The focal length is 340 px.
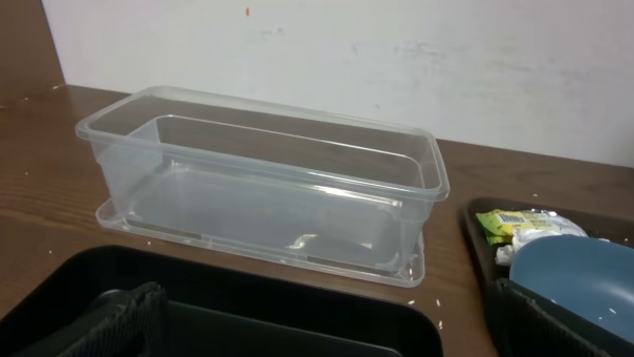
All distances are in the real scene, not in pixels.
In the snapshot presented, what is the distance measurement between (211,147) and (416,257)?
264mm

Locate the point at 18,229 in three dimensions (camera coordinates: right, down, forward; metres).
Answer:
(-0.288, 0.049, 0.331)

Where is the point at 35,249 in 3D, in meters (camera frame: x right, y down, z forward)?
(-0.257, 0.064, 0.312)

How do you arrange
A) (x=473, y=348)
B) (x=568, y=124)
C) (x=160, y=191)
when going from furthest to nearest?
(x=568, y=124) → (x=160, y=191) → (x=473, y=348)

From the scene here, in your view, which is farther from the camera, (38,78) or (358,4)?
(38,78)

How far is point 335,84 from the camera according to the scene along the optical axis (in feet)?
1.894

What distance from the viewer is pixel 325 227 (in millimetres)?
308

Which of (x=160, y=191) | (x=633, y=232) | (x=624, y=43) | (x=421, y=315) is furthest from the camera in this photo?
(x=624, y=43)

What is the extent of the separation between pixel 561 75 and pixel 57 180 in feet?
2.381

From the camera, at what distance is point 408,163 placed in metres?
0.376

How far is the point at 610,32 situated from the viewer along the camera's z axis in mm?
493

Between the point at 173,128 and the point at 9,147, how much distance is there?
0.792 ft

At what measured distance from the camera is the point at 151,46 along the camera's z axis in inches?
23.12

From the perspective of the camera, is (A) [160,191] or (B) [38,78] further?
(B) [38,78]

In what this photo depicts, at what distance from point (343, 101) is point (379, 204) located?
347mm

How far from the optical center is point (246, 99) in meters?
0.611

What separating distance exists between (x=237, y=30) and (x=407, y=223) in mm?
437

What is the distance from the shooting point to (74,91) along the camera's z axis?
625 mm

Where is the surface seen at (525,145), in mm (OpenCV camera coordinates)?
(371, -59, 594)

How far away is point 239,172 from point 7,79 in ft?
1.737

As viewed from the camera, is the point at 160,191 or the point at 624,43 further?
the point at 624,43

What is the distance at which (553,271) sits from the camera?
30.4cm

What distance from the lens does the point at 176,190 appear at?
1.034 feet
